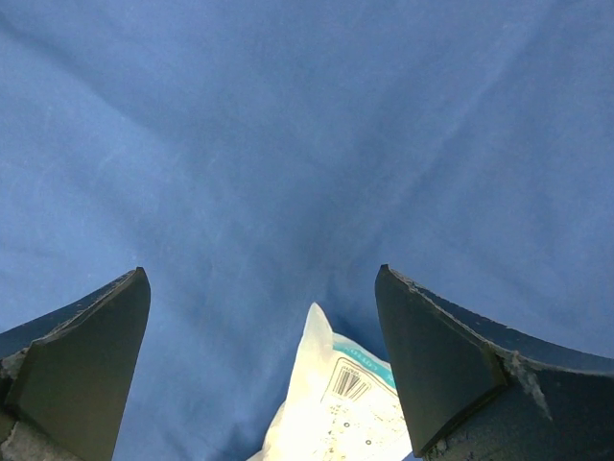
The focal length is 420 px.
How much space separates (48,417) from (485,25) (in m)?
0.257

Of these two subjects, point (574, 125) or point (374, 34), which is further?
point (574, 125)

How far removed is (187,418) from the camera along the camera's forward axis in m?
0.252

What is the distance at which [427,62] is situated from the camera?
0.231 m

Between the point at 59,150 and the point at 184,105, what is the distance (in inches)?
2.95

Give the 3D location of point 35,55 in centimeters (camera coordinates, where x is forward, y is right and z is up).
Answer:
(20.8, -14.6, 9.4)

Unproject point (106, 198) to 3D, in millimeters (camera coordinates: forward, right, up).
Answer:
(225, -114, 18)

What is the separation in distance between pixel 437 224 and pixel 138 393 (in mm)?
207

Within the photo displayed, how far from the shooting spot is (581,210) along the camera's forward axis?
0.255m

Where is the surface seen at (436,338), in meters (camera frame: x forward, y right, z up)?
(0.100, 0.030, -0.025)

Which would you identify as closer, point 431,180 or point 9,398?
point 9,398

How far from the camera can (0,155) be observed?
8.44 inches

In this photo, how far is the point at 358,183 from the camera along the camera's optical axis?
9.39 inches

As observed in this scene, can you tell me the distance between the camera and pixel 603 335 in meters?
0.271

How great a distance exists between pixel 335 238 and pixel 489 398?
0.167 meters

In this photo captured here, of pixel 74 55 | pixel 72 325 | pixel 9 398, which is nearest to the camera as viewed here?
pixel 9 398

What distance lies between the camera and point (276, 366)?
252 millimetres

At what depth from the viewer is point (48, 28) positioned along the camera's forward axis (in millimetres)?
206

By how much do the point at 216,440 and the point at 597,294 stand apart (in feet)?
0.819

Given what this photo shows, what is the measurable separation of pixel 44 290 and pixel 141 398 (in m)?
0.088

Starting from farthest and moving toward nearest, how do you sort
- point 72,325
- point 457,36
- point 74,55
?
1. point 457,36
2. point 74,55
3. point 72,325

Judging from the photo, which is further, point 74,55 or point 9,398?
point 74,55

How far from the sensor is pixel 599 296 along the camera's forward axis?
26.6cm
